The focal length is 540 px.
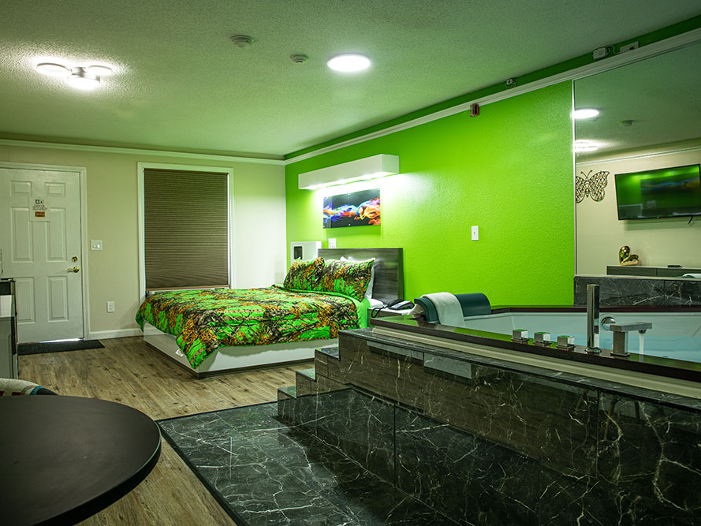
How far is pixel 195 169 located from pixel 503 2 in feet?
15.5

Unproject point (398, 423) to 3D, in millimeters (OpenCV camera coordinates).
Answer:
(201, 672, 2253)

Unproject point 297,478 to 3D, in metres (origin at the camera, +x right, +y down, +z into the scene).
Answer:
(-0.24, 0.99, 2.46)

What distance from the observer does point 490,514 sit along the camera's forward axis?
1.84 meters

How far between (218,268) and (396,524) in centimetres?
518

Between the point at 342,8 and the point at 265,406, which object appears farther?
the point at 265,406

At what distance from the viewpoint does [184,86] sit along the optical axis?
3.97 metres

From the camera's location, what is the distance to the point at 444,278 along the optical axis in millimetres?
4598

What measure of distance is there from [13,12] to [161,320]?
292cm

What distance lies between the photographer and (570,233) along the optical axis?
139 inches

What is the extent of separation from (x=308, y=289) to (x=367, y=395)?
3108mm

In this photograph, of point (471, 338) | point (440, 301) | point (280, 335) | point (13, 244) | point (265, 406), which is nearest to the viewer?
point (471, 338)

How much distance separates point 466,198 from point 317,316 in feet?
5.26

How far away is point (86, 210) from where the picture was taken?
5.97 m

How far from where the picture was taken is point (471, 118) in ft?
14.0

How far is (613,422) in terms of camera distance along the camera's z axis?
5.00 ft

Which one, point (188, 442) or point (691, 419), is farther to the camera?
point (188, 442)

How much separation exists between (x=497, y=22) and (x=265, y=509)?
269cm

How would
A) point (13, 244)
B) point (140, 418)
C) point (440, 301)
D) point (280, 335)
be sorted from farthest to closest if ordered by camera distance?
1. point (13, 244)
2. point (280, 335)
3. point (440, 301)
4. point (140, 418)

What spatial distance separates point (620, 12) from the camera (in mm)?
2800

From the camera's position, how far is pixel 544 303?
3722mm

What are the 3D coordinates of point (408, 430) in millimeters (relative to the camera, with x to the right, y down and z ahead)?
(235, 685, 2201)

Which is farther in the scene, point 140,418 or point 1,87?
point 1,87
